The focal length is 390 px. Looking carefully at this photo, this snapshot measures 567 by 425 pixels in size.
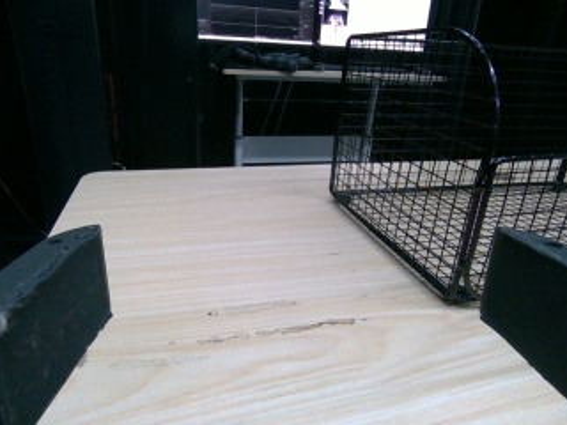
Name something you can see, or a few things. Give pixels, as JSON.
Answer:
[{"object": "basket", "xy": [450, 167]}]

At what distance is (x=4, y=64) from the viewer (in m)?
1.224

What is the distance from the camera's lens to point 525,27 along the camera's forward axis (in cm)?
199.8

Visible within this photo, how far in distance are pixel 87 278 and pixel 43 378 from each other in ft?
0.068

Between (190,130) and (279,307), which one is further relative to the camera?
(190,130)

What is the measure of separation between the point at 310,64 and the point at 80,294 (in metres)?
1.766

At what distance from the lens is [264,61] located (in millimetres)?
1542

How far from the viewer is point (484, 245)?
13.79 inches

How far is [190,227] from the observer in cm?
35.4

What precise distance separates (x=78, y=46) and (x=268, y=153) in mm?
1049

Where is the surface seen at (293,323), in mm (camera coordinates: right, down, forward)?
(6, 68, 236)

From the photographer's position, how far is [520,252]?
0.078m

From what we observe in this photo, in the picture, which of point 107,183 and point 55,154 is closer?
point 107,183

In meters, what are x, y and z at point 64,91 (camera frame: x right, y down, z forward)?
(-0.791, -0.439, 1.338)

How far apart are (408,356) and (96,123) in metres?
1.497

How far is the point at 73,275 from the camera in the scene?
7.1 centimetres

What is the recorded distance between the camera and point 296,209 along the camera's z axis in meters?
0.410

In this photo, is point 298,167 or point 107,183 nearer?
point 107,183
